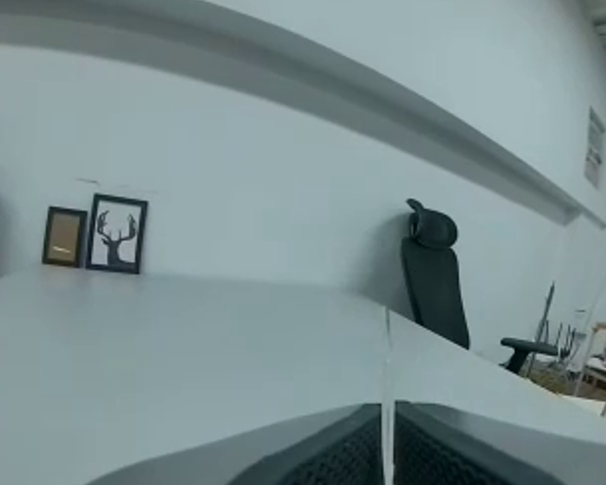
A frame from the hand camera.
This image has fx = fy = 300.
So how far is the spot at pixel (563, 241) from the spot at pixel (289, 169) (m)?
1.942 metres.
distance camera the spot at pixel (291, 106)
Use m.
0.922 metres.
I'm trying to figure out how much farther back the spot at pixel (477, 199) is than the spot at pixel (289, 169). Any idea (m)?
0.280 metres.
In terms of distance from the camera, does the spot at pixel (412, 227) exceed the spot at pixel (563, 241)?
No.
